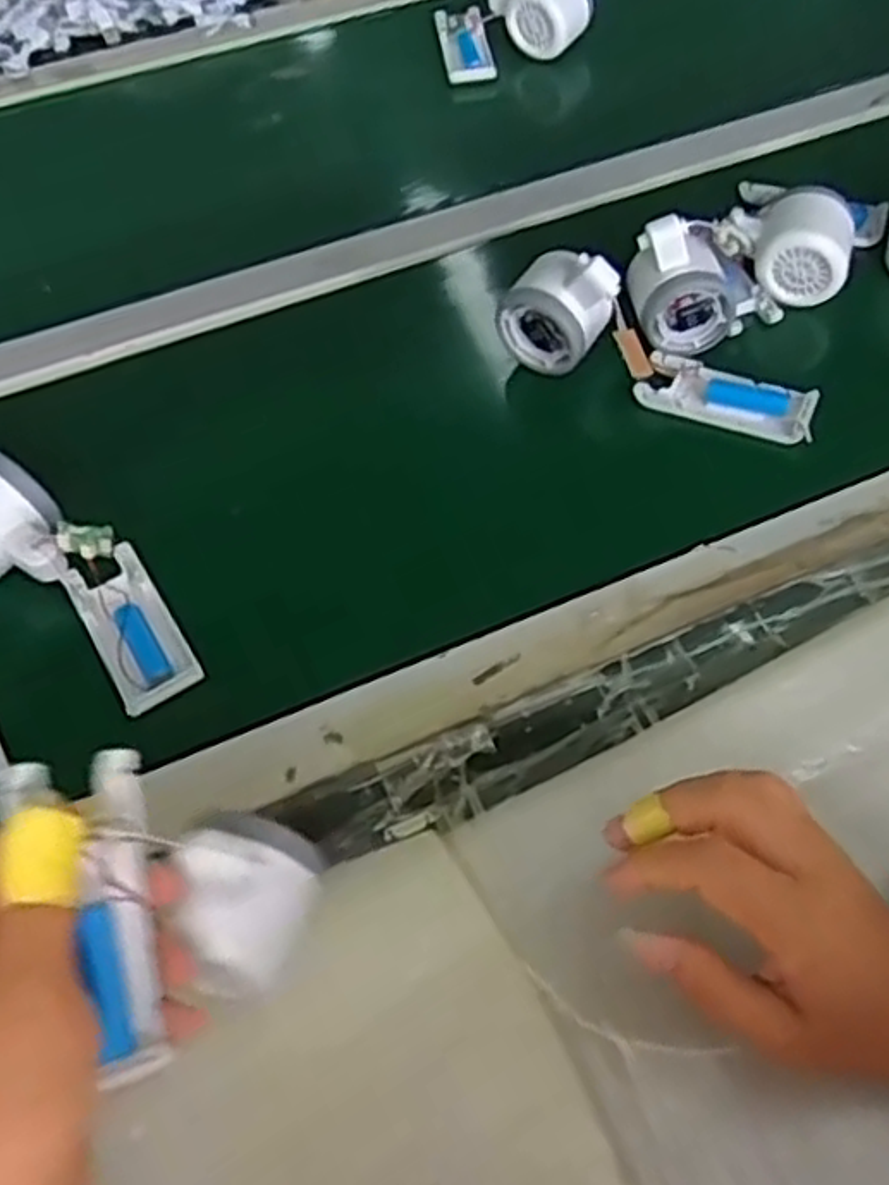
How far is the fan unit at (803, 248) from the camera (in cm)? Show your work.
Edges: (803, 187), (803, 309)
Actual size: about 7.9 cm
Size in the image = 309 - 187 = 122 px
Focal length: about 1000 px
Distance = focal length * actual size / size in the image = 1000 * 7.9 / 122 = 64.8 cm
